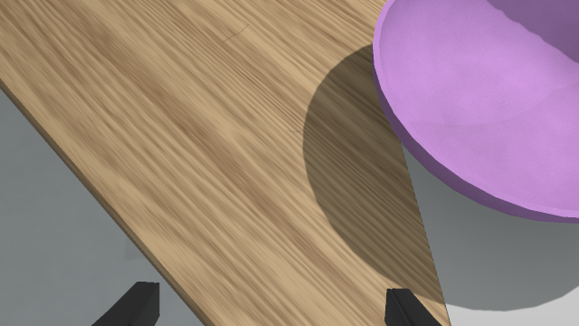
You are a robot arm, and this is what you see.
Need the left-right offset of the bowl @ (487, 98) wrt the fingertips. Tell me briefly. Should be 4.5 inches right.
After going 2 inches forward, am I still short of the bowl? yes
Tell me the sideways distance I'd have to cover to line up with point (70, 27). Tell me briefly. 4.6 inches left.
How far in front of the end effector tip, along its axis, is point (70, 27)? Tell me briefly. Point (70, 27): 5.1 inches.
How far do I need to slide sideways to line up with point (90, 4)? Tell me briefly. Approximately 4.3 inches left.
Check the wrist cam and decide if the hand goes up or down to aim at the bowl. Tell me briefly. Move up in the image.
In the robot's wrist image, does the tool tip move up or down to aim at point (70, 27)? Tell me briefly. In the picture, up.
